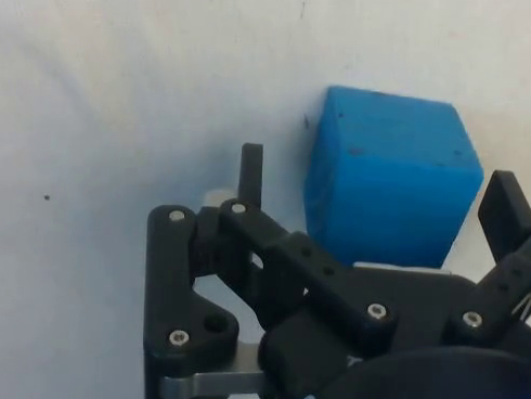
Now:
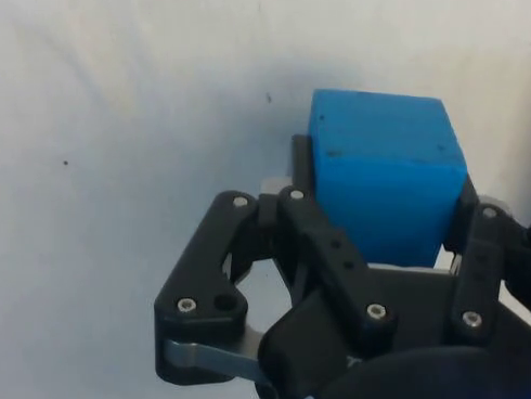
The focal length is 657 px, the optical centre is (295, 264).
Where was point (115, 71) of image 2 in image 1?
[114, 86]
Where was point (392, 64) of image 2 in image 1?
[466, 84]
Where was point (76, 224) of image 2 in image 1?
[59, 270]
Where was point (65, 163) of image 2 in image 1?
[47, 197]
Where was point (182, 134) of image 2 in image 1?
[196, 165]
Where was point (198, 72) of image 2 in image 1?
[221, 90]
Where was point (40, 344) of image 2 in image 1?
out of view
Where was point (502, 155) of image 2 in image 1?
out of view
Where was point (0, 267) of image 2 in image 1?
out of view
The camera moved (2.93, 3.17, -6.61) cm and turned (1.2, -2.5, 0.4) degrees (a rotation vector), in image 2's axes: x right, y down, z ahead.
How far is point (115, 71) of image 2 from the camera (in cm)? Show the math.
Same point in image 1: (114, 86)
Lens distortion: small
With the camera's turn undone = (114, 86) rotated by (-1.2, 2.5, -0.4) degrees = (144, 104)
Disparity in y = 104 - 71 = 33 px
Pixels from centre = 104 - 264 = -160 px
Depth = (focal length * move down - pixels from centre * move ahead) / disparity = (657 * 3.17 - (-160) * (-6.61)) / 33 = (2082.69 - 1057.6) / 33 = 1025.09 / 33 = 31.1 cm
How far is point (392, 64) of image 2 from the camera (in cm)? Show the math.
Same point in image 1: (466, 84)
Lens distortion: small
With the camera's turn undone = (466, 84) rotated by (-1.2, 2.5, -0.4) degrees = (495, 95)
Disparity in x = 495 - 392 = 103 px
Pixels from centre = 495 - 295 = 200 px
Depth = (focal length * move right - pixels from centre * move ahead) / disparity = (657 * 2.93 - 200 * (-6.61)) / 103 = (1925.01 - (-1322)) / 103 = 3247.01 / 103 = 31.5 cm
